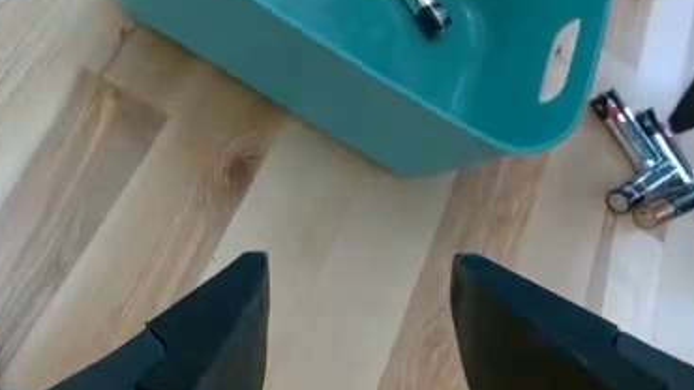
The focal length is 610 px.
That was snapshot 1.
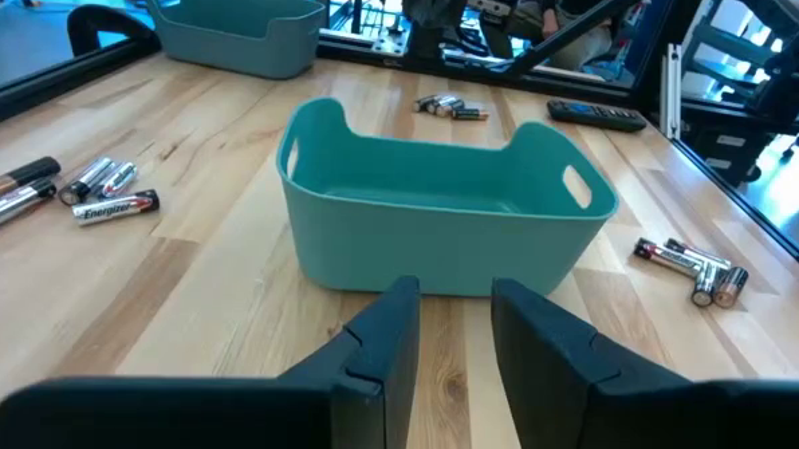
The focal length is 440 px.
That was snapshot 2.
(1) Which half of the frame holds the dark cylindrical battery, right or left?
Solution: left
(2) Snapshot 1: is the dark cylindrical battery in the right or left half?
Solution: right
